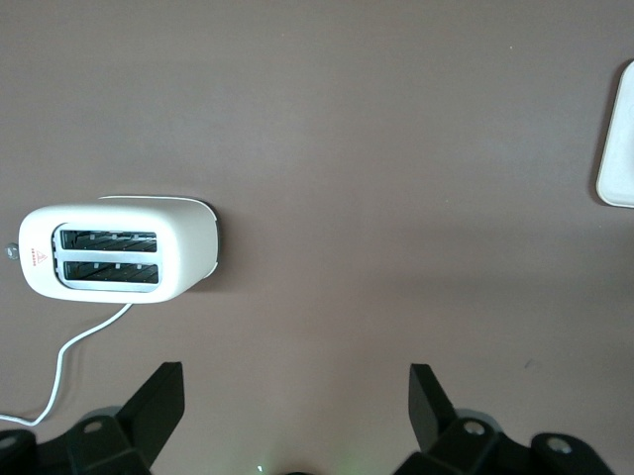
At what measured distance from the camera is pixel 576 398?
658 mm

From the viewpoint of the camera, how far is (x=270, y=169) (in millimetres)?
618

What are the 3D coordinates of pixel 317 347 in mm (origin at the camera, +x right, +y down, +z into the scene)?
(-5, 184, 666)

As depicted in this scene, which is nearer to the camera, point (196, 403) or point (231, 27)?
point (231, 27)

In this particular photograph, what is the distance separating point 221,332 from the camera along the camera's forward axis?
2.198 feet

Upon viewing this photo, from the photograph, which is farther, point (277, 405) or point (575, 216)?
point (277, 405)

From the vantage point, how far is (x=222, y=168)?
0.621m

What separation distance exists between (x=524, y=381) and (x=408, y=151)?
44.2cm

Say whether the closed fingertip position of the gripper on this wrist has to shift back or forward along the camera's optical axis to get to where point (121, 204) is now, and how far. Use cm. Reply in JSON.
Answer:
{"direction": "forward", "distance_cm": 35.6}

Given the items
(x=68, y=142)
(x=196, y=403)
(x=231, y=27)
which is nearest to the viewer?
(x=231, y=27)

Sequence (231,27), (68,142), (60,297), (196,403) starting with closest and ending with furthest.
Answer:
(60,297) < (231,27) < (68,142) < (196,403)

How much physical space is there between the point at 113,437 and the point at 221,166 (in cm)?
55.6

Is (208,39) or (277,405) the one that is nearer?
(208,39)

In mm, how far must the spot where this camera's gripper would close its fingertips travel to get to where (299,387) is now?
552

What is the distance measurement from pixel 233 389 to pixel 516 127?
2.116ft

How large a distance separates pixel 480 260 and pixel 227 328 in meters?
0.443

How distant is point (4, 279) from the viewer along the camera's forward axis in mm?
672

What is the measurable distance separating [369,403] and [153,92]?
2.089 feet

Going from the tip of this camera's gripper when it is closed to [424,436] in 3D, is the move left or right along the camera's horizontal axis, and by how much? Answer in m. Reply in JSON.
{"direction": "right", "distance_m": 0.046}

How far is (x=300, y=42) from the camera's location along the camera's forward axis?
1.911ft

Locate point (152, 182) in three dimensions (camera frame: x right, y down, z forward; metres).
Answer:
(-0.277, -0.098, 0.631)

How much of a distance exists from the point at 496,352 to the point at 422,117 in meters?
0.413

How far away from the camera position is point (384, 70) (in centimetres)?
58.4

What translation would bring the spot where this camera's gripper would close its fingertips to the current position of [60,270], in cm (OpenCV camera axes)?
(-33.2, -2.4, 33.9)

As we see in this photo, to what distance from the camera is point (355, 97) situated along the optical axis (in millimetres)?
592

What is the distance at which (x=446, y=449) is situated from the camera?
96mm

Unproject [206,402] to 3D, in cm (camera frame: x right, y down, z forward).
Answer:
(-20.6, 29.2, 69.4)
